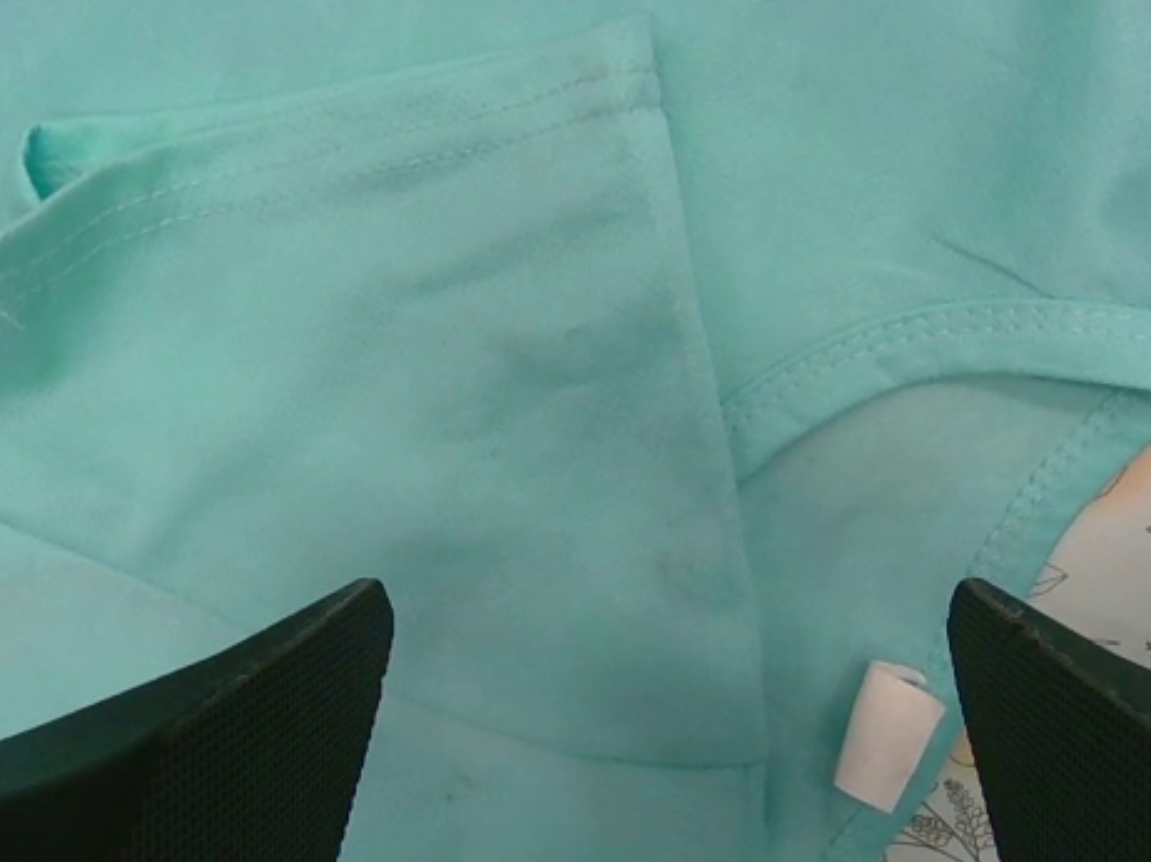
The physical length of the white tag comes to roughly 2.8 cm.
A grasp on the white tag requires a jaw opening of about 1.6 cm.
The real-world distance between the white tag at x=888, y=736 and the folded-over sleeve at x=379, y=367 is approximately 12.6 cm.
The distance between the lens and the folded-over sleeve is 19.7 cm.
